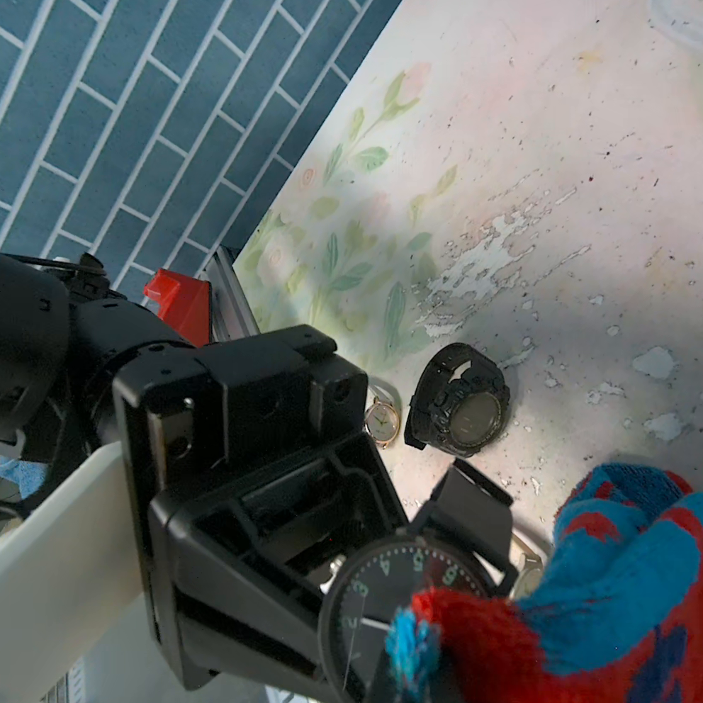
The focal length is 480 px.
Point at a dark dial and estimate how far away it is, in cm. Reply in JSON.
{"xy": [393, 570], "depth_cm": 10.3}
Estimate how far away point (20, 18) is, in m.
0.442
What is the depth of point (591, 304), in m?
0.309
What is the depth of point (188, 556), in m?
0.118
